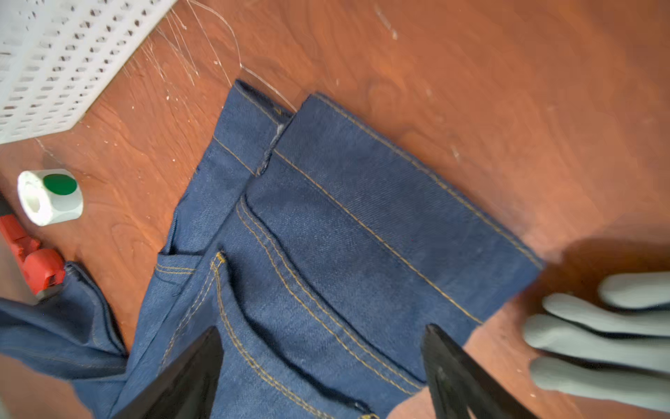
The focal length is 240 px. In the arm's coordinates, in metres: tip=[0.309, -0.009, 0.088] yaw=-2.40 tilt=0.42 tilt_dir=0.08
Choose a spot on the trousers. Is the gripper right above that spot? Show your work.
Trousers: pixel (326, 248)
Where the gripper would land: (340, 297)
Error right in the picture ≈ -0.010 m
Error up in the picture ≈ 0.021 m
Picture right, in the arm's axes = (cos(yaw), sin(yaw)) = (cos(-2.40), sin(-2.40)) = (-0.737, -0.675)
Picture up, in the arm's axes = (-sin(yaw), cos(yaw)) = (0.675, -0.737)
Move = error right × picture right + error up × picture up = -0.010 × (-0.737, -0.675) + 0.021 × (0.675, -0.737) = (0.022, -0.009) m
New position = tip + move = (0.309, -0.009) + (0.022, -0.009) = (0.331, -0.018) m
Distance to move = √(0.022² + (-0.009)²) = 0.024 m
Lined up (within 0.02 m)? 0.024 ≥ 0.02, so no
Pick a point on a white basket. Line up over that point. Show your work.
White basket: pixel (68, 44)
Where the gripper would land: (340, 297)
Error right in the picture ≈ -0.206 m
Error up in the picture ≈ 0.139 m
Picture right, in the arm's axes = (cos(yaw), sin(yaw)) = (cos(-2.40), sin(-2.40)) = (-0.737, -0.675)
Picture up, in the arm's axes = (-sin(yaw), cos(yaw)) = (0.675, -0.737)
Move = error right × picture right + error up × picture up = -0.206 × (-0.737, -0.675) + 0.139 × (0.675, -0.737) = (0.246, 0.037) m
New position = tip + move = (0.309, -0.009) + (0.246, 0.037) = (0.555, 0.028) m
Distance to move = √(0.246² + 0.037²) = 0.249 m
Lined up before the move (within 0.02 m)? 0.249 ≥ 0.02, so no
